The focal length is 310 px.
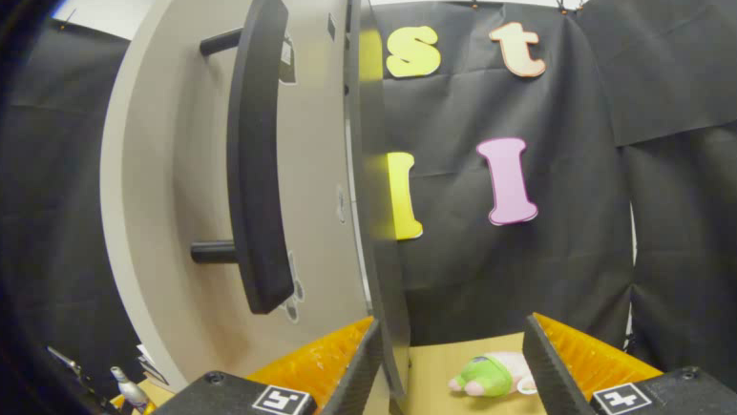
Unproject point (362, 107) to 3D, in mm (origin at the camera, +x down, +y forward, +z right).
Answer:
(-167, 436, -15)

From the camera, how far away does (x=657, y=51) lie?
48.4 cm

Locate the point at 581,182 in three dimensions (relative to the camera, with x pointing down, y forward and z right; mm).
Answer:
(-93, 824, 690)

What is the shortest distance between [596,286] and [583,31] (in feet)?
3.78

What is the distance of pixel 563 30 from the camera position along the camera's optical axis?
84.4cm

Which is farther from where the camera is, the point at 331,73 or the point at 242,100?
the point at 331,73

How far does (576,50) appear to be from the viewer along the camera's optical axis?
83.0 centimetres

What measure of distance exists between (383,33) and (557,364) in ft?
4.02

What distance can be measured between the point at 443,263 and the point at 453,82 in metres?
0.70

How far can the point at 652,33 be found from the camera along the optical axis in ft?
1.56

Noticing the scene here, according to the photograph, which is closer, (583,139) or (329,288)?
(329,288)

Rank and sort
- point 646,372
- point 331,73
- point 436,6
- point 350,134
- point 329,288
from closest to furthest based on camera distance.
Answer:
1. point 646,372
2. point 329,288
3. point 331,73
4. point 350,134
5. point 436,6

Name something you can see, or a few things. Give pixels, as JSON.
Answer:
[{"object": "cabinet door", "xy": [312, 166]}]

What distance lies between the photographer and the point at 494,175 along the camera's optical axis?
2.969 feet

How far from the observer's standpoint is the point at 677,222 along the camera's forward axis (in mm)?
544

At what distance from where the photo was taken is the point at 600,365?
0.07 meters

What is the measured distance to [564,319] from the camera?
85.8cm

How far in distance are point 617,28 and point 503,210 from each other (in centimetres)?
87.9
